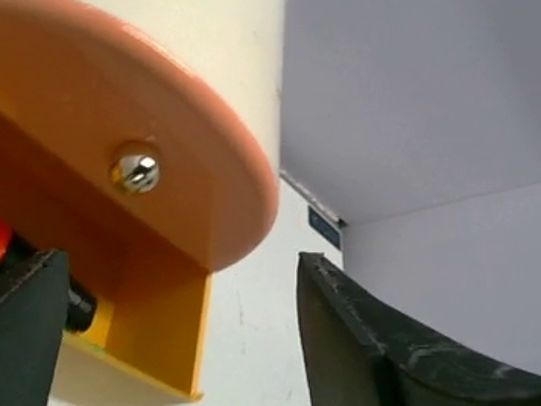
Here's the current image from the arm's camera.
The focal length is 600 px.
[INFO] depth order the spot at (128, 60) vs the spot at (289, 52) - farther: The spot at (289, 52)
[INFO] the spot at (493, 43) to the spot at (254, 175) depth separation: 40.1 centimetres
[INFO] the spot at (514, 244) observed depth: 89.8 centimetres
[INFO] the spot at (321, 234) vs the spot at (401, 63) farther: The spot at (321, 234)
